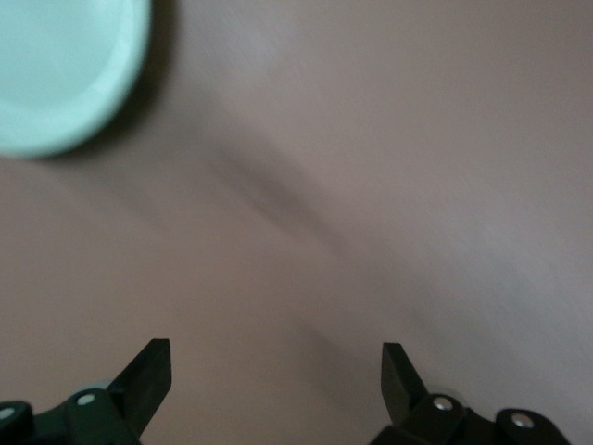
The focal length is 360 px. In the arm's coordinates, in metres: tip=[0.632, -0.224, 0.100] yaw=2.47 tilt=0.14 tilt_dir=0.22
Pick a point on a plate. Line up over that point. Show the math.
Plate: pixel (66, 65)
Where the gripper would land: (297, 283)
Offset right in the image ≈ -0.153 m
Offset up in the image ≈ 0.156 m
Image right, in the arm's axes = (cos(yaw), sin(yaw)) = (cos(2.47), sin(2.47)) = (-0.783, 0.622)
Image up, in the arm's axes = (-sin(yaw), cos(yaw)) = (-0.622, -0.783)
Move = offset right × image right + offset up × image up = -0.153 × (-0.783, 0.622) + 0.156 × (-0.622, -0.783) = (0.023, -0.217) m
Goal = tip + move = (0.632, -0.224) + (0.023, -0.217) = (0.655, -0.441) m
Distance to move = √(0.023² + (-0.217)²) = 0.218 m
Lined up already (within 0.02 m)? 0.218 ≥ 0.02, so no
